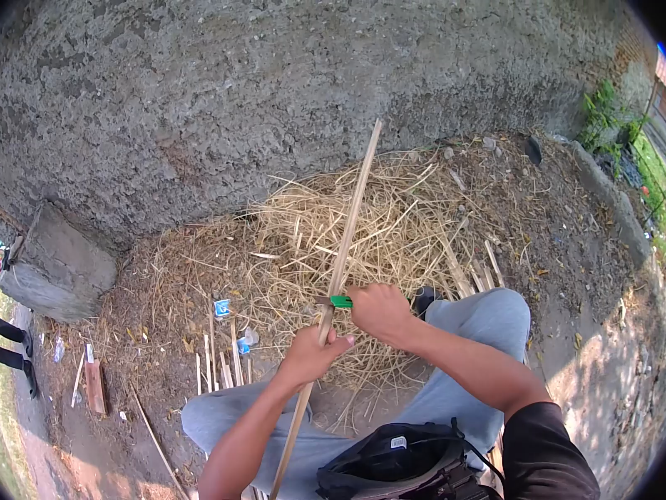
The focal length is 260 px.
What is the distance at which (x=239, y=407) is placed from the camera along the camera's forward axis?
1.187 ft

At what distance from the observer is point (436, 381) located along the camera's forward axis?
0.39 metres

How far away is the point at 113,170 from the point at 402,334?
3.339 feet

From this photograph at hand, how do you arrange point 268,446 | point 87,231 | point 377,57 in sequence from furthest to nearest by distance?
point 87,231, point 377,57, point 268,446

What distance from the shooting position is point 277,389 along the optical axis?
1.013 feet

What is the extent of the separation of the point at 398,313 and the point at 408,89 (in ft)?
2.77

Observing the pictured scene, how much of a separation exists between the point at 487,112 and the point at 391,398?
1.31 meters

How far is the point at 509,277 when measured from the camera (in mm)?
828

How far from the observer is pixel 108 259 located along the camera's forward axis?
35.52 inches

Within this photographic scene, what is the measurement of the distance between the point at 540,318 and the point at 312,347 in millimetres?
923

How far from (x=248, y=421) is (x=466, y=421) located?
0.35 meters

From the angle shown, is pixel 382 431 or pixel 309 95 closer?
pixel 382 431

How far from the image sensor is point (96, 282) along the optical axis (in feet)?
2.59

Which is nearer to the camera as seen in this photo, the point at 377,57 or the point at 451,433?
the point at 451,433

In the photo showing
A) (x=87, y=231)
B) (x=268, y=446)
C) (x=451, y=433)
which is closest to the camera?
(x=451, y=433)

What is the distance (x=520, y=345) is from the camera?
322mm

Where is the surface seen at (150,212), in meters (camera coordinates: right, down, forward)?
(-0.777, -0.162, 0.889)

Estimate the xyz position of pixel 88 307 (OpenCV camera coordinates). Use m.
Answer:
(-1.206, 0.287, 0.811)

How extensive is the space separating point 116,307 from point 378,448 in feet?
3.94

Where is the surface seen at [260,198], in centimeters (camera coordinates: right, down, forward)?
(-30.4, -22.0, 104.5)

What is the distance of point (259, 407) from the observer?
296 mm

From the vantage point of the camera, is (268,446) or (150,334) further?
(150,334)

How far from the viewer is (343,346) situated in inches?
14.52
